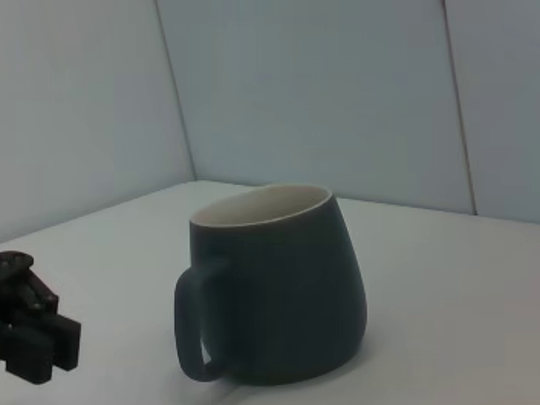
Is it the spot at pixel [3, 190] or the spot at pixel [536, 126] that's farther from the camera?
the spot at pixel [3, 190]
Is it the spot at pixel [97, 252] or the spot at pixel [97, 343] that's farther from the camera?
the spot at pixel [97, 252]
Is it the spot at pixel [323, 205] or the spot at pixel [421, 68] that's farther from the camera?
the spot at pixel [421, 68]
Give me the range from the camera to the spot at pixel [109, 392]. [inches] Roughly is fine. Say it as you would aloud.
twenty inches
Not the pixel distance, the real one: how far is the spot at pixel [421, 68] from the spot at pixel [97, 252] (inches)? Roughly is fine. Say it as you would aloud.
twelve inches
